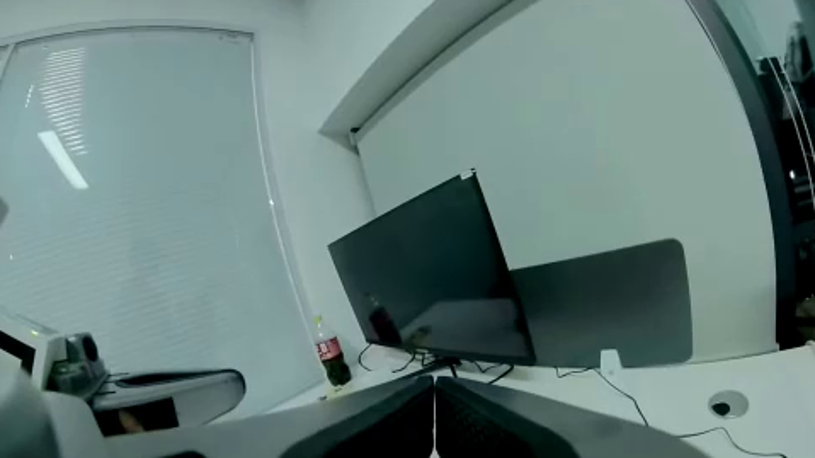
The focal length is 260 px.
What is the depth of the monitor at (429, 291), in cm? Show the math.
Actual size ≈ 36.6 cm
Opposite edges: (400, 204), (451, 356)
Size in pixels = √((451 − 400)² + (356 − 204)²) = 160 px
Depth = focal length × actual size / size in pixels = 260 × 36.6 / 160 = 59.5 cm
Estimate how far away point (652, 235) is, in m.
0.503
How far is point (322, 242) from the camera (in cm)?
102.1
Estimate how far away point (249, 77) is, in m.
0.914
